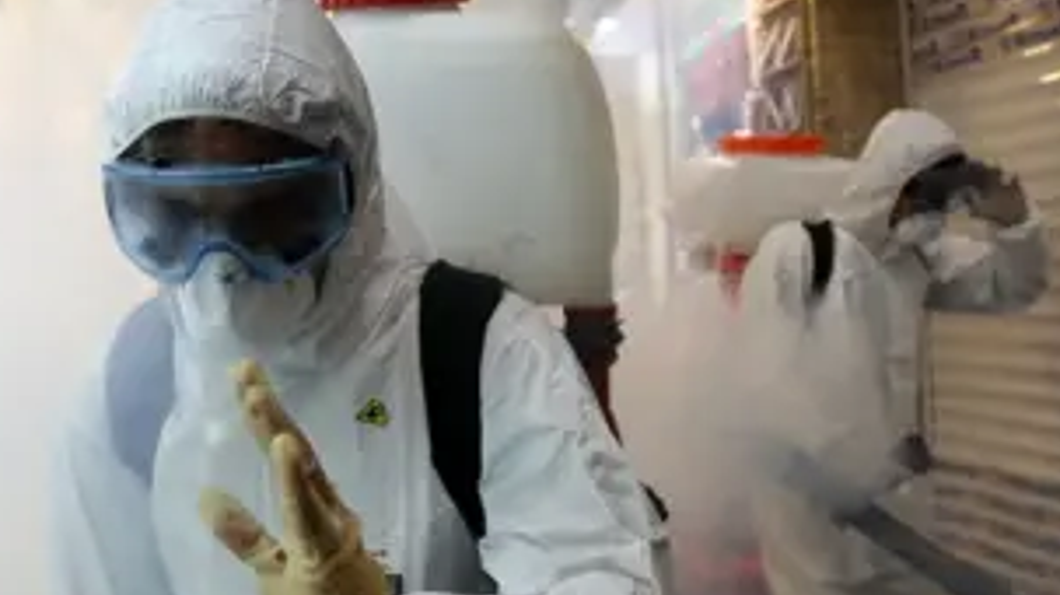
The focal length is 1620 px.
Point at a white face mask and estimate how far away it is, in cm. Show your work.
Position in the image: (243, 306)
Edge pixels: (180, 299), (313, 306)
Apparent span = sqrt((313 - 180)^2 + (306 - 299)^2) = 133 px
Real span ≈ 9.7 cm
Distance = focal length * real span / apparent span = 1620 * 9.7 / 133 = 118.2 cm
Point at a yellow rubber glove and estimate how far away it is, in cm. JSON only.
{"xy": [320, 572], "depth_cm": 91.2}
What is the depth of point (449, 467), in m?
1.180
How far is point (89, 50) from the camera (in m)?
1.906
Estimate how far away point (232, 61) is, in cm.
111.9
